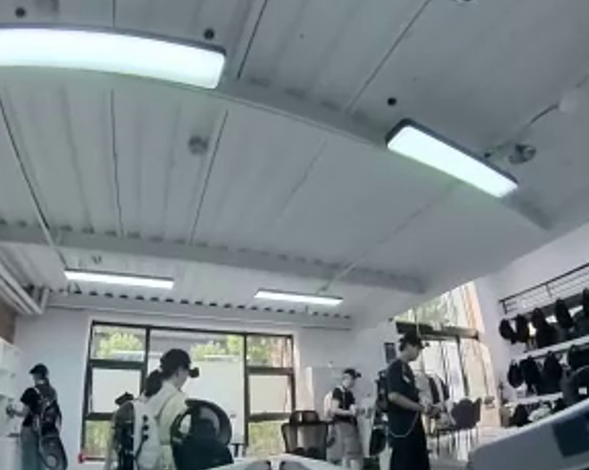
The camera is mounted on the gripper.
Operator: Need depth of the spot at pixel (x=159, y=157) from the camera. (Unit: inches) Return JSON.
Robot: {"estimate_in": 89.4}
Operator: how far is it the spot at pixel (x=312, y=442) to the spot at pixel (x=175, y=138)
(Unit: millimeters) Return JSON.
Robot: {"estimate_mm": 3054}
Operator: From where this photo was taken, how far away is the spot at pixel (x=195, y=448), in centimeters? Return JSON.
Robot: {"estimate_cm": 85.0}
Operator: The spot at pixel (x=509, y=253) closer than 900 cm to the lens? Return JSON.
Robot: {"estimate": true}
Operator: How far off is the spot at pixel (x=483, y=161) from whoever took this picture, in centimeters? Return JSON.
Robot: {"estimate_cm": 201.1}
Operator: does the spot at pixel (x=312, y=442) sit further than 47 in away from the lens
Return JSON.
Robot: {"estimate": true}
